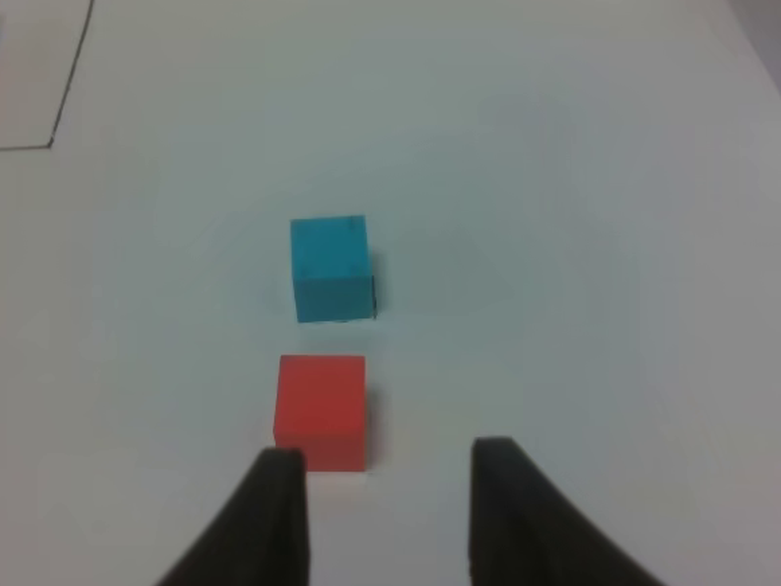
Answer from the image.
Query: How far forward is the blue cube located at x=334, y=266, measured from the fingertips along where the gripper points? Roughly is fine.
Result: 29 cm
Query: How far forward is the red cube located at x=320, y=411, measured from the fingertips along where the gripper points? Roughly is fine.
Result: 22 cm
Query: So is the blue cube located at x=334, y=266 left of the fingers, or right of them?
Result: left
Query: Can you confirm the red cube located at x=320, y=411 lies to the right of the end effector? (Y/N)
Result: N
